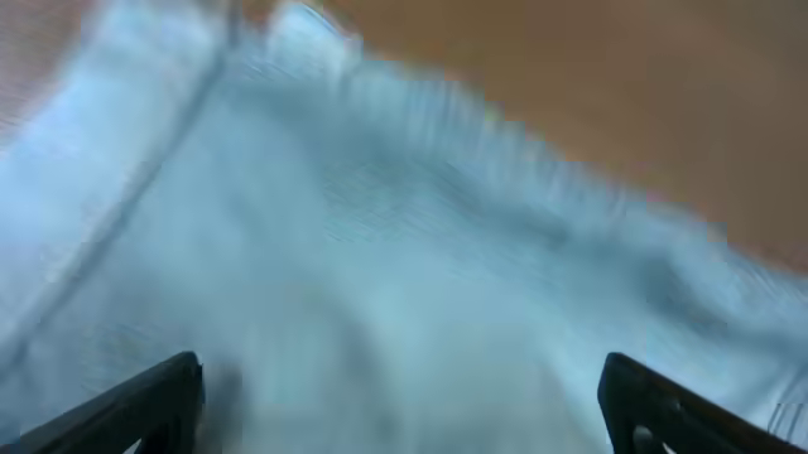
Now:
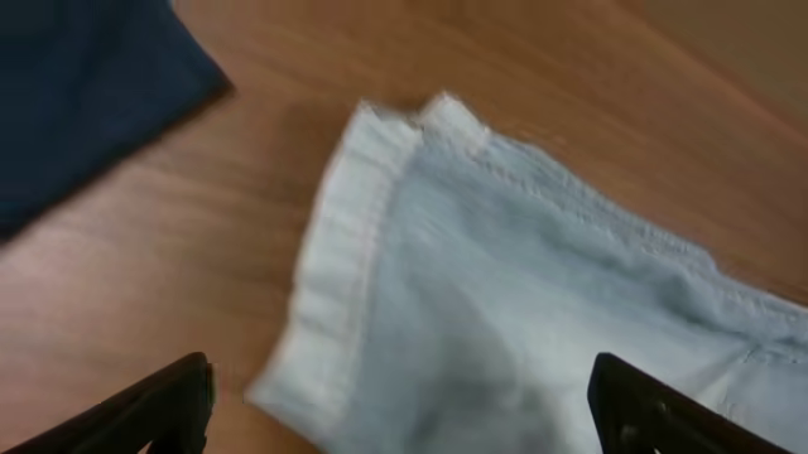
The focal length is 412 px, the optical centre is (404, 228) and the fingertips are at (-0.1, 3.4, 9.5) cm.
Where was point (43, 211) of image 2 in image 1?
out of view
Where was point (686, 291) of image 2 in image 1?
[682, 278]
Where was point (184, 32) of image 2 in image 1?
out of view
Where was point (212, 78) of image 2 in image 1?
out of view
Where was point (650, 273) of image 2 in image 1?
[625, 250]
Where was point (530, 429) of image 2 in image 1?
out of view
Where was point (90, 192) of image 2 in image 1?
out of view
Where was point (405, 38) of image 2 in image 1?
out of view
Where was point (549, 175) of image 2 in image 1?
[459, 120]
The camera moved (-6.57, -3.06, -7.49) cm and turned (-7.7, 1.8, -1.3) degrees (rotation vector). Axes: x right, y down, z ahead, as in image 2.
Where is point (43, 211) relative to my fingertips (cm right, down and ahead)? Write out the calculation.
Same point in image 1: out of view, so can't triangulate
Depth ≈ 17.0 cm
Right of the camera ≈ -15.1 cm
Down from the camera ≈ -0.7 cm
Offset = (right, down, depth) − fingertips = (-15.1, -0.7, 17.0) − (-0.1, 3.4, 9.5) = (-15.0, -4.1, 7.5) cm
Between the fingers? no
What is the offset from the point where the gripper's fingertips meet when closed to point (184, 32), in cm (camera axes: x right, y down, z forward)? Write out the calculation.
Same point in image 1: out of view, so can't triangulate
Depth ≈ 18.9 cm
Right of the camera ≈ -10.2 cm
Down from the camera ≈ -9.1 cm
Offset = (right, down, depth) − fingertips = (-10.2, -9.1, 18.9) − (-0.1, 3.4, 9.5) = (-10.1, -12.5, 9.4) cm
Between the fingers? no
